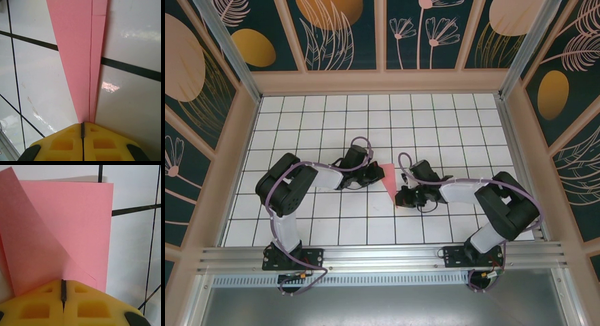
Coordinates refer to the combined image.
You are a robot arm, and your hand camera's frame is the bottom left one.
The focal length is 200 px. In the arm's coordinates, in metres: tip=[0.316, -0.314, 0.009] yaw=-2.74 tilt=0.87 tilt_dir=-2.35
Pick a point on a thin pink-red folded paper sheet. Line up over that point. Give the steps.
Thin pink-red folded paper sheet: pixel (66, 227)
Where the gripper would land: (57, 286)
Gap right in the image ≈ 0.003 m
Gap up in the image ≈ 0.029 m
Image right, in the arm's axes = (cos(yaw), sin(yaw)) = (cos(-2.74), sin(-2.74)) = (-0.920, -0.391)
Image up, in the arm's axes = (-sin(yaw), cos(yaw)) = (0.391, -0.920)
Move = gap right × image right + gap up × image up = 0.003 × (-0.920, -0.391) + 0.029 × (0.391, -0.920) = (0.009, -0.028) m
Target = tip + move = (0.316, -0.314) + (0.009, -0.028) = (0.325, -0.342) m
Length of the move = √(0.009² + (-0.028)²) = 0.029 m
Lined up already (within 0.02 m)? 0.029 ≥ 0.02, so no
